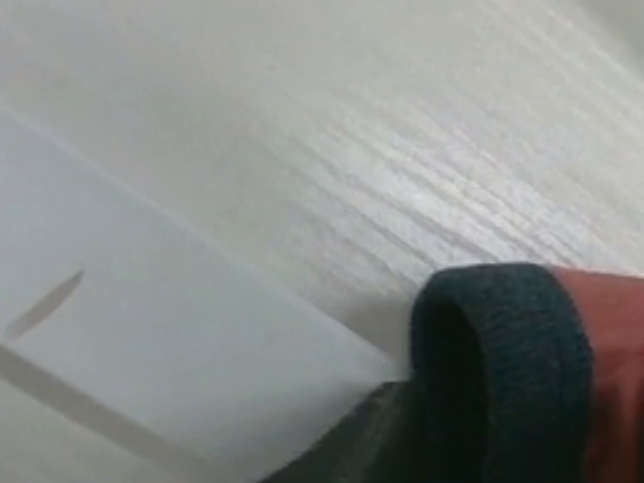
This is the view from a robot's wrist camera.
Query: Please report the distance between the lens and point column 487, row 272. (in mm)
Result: 149 millimetres
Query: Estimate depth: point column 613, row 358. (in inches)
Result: 5.5 inches
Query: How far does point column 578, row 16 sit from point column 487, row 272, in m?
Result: 0.068 metres
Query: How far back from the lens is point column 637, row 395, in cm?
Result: 13.6 centimetres
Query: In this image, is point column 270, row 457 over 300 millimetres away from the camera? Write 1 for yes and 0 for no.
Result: 0
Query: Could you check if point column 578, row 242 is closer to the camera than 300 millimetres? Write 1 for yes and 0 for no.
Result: 1
